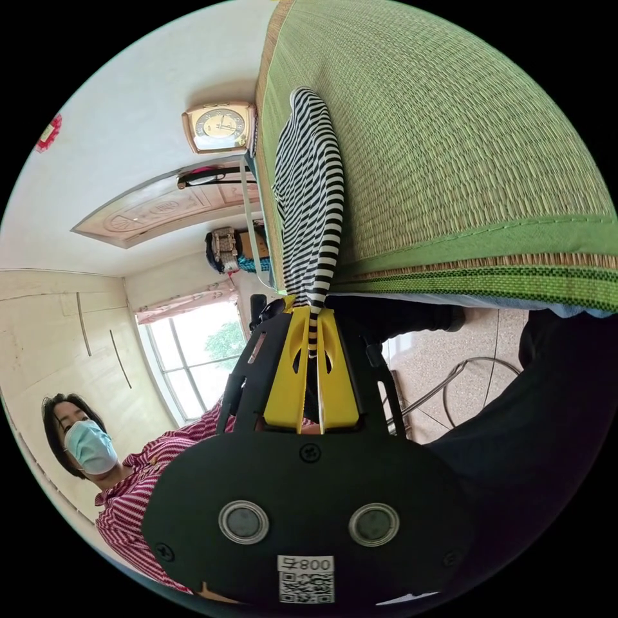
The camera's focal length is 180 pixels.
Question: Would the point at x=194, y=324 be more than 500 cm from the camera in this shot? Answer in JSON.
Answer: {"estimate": false}

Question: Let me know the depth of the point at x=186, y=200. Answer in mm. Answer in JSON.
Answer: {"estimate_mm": 1139}

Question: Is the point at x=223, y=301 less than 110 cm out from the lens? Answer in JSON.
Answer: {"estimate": false}

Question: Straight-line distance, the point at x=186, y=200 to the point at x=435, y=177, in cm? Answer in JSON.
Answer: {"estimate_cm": 181}

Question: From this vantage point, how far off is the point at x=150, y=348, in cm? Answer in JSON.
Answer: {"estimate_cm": 245}

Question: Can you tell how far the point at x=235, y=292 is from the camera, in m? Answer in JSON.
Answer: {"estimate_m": 2.55}

